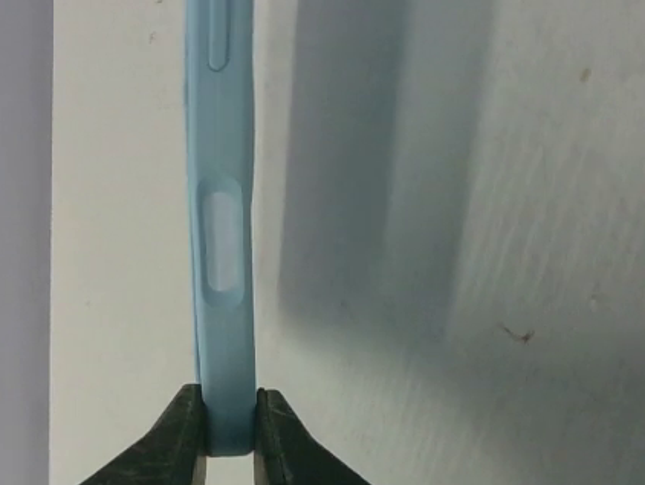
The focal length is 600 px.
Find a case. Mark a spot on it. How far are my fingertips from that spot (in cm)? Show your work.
Where the fingertips would meet: at (234, 401), depth ≈ 14.9 cm
Case: at (225, 190), depth ≈ 11.5 cm
Ahead = object depth − fingertip depth = 11.5 − 14.9 = -3.4 cm
Right of the fingertips ≈ -0.1 cm
Down from the fingertips ≈ -4.4 cm
Straight-line distance = √(ahead² + right² + down²) = √((-3.4)² + (-0.1)² + (-4.4)²) = 5.6 cm
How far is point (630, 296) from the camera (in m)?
0.115
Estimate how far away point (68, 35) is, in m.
0.397
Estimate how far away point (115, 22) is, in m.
0.327
